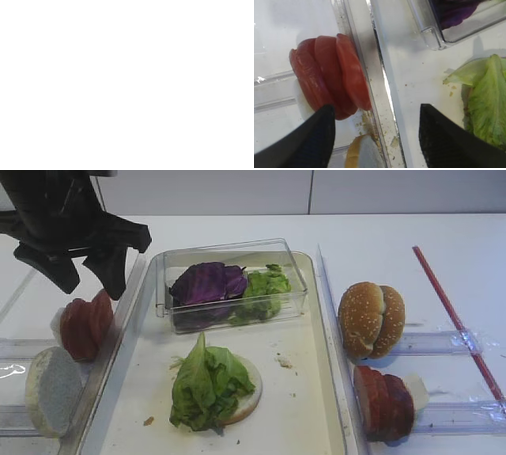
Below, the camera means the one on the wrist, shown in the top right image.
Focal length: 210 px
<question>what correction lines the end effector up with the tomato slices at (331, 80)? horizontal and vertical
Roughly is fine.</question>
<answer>4cm left, 0cm up</answer>
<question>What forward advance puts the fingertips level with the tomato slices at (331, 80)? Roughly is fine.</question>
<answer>5cm</answer>
